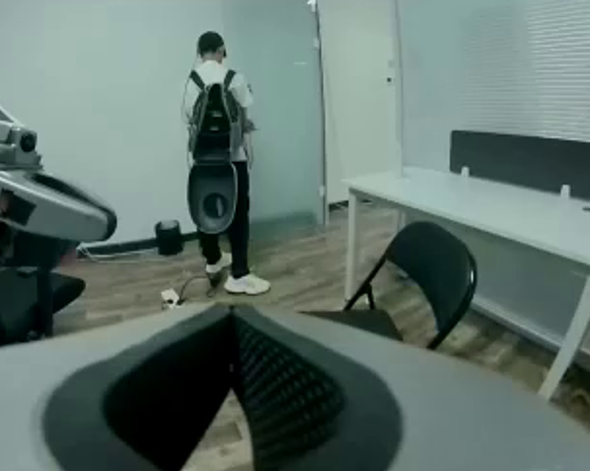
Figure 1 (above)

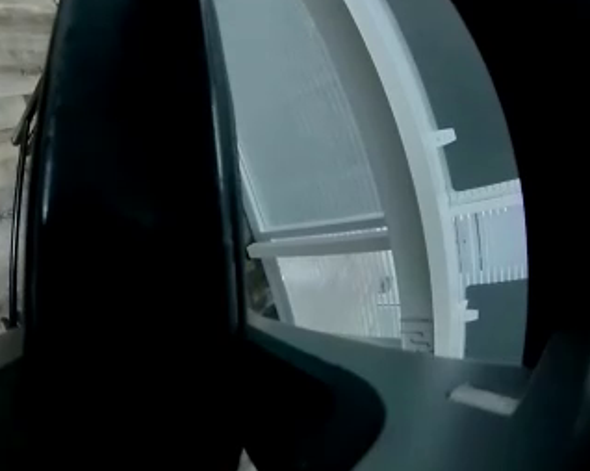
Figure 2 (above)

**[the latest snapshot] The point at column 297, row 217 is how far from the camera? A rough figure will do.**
1.2 m

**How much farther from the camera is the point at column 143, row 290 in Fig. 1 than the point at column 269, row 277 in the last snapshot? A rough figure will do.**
0.6 m

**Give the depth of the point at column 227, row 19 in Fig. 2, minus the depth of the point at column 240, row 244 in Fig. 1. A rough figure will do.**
-1.0 m

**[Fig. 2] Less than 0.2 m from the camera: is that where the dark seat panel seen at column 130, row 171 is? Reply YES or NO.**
YES

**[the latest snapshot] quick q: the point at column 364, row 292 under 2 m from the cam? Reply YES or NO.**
YES

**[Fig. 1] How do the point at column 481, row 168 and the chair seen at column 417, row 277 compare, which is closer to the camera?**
The chair seen at column 417, row 277

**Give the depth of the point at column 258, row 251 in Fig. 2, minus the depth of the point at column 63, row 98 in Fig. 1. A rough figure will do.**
-0.4 m

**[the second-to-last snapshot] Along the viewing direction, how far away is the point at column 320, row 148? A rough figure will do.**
2.7 m

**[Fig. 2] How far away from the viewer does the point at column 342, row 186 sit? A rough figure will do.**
1.0 m

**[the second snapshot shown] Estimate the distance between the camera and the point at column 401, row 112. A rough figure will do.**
0.3 m

